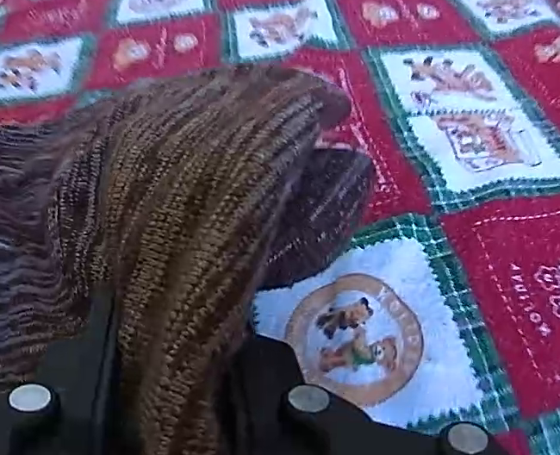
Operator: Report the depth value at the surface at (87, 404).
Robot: ~79 mm.
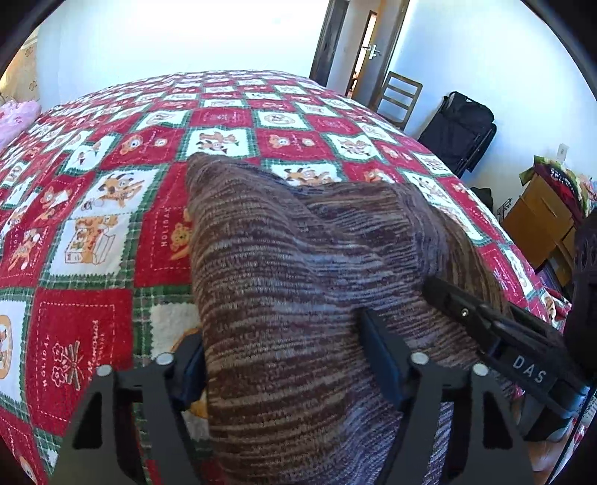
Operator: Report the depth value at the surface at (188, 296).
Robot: ~120 mm.
